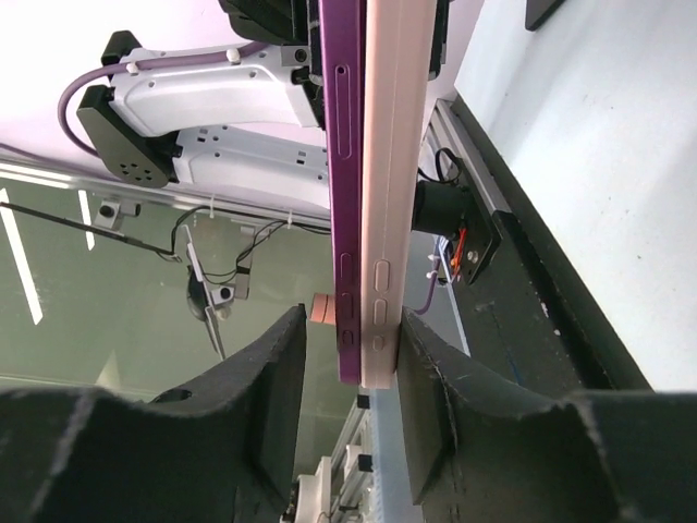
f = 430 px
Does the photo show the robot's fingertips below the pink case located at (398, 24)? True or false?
True
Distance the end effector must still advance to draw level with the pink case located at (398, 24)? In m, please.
0.008 metres
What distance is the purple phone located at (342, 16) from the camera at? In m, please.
0.092 metres
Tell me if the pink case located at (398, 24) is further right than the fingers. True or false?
True
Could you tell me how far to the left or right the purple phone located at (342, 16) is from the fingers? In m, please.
0.001 metres left
